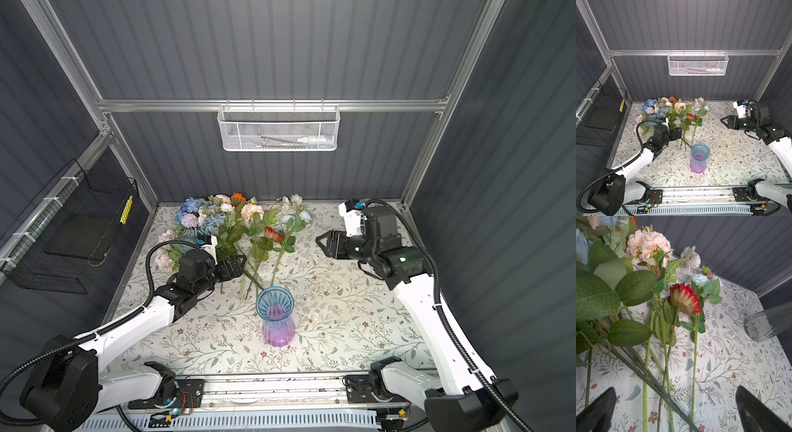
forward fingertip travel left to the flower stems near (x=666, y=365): 4.4 inches
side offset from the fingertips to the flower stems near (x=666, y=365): 0.6 inches to the left
